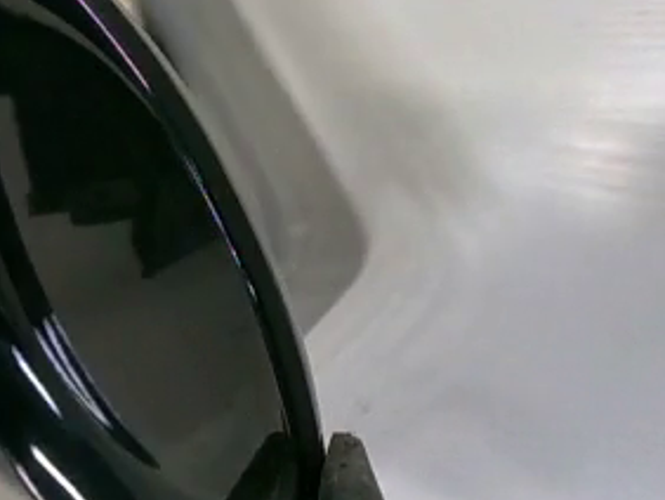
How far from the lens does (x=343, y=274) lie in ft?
1.41

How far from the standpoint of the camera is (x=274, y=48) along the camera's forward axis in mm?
469

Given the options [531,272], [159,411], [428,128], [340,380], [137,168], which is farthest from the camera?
[340,380]

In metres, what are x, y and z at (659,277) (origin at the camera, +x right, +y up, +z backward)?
(0.114, -0.010, -0.322)

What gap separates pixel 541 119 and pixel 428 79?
6.0cm

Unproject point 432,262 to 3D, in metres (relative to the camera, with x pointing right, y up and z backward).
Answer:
(0.043, -0.006, -0.393)

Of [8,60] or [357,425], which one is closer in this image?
[8,60]

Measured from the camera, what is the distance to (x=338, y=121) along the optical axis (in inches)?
17.16

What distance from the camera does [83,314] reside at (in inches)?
8.63

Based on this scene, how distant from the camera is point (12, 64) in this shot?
18.8cm

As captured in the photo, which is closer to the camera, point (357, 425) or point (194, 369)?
point (194, 369)

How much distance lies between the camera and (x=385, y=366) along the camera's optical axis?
410 millimetres

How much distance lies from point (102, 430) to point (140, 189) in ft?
0.25

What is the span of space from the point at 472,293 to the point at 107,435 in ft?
0.62

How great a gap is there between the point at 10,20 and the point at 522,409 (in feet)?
0.82

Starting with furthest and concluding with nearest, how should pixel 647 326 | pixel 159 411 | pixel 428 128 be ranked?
pixel 428 128 > pixel 647 326 > pixel 159 411

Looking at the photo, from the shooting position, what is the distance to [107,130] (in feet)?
0.59

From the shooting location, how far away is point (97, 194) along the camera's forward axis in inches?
7.61

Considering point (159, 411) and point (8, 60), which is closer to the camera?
point (8, 60)

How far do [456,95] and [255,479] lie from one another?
0.29 metres

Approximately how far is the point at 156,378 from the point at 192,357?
1.9 centimetres

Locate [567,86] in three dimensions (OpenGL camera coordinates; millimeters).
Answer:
(88, 61, -351)

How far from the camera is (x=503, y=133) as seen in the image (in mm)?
371
